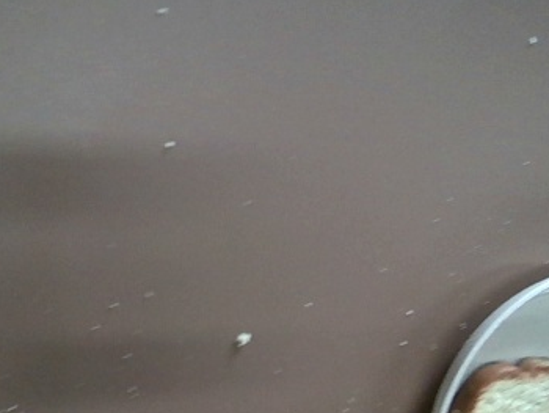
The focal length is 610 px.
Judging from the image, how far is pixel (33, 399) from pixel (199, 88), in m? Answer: It comes to 0.169 meters.
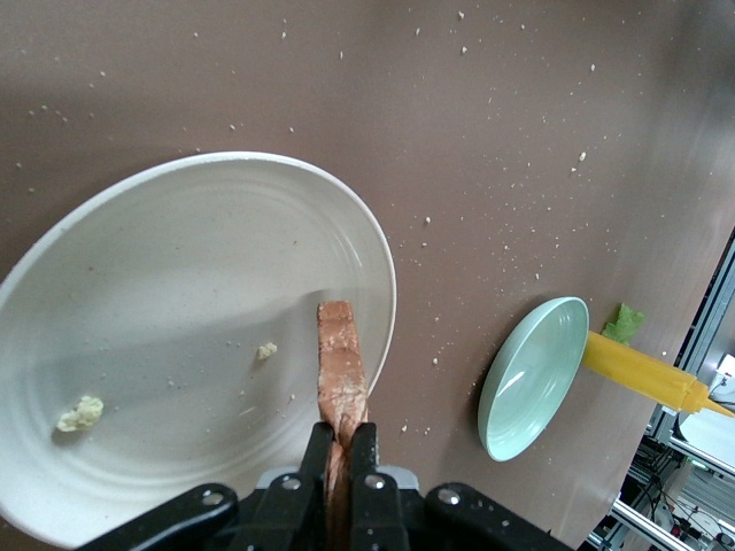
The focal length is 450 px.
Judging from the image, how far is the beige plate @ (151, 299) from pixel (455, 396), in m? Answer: It comes to 0.315 meters.
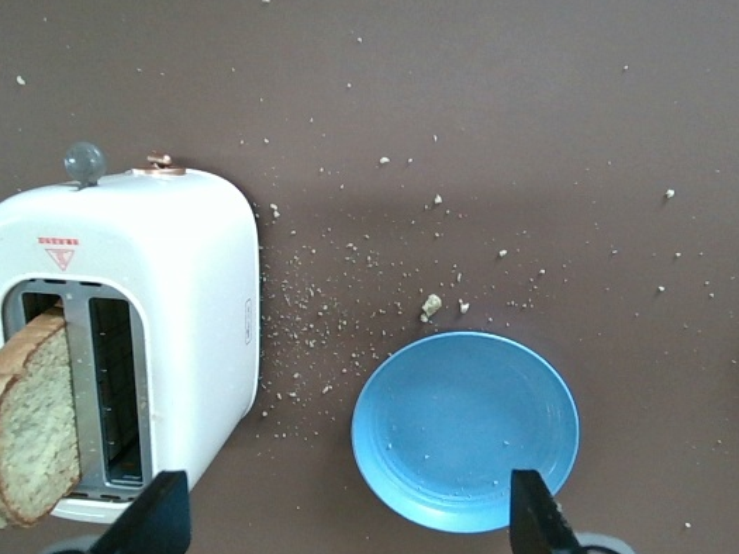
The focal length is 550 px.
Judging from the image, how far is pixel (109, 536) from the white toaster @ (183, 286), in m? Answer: It comes to 0.226 meters.
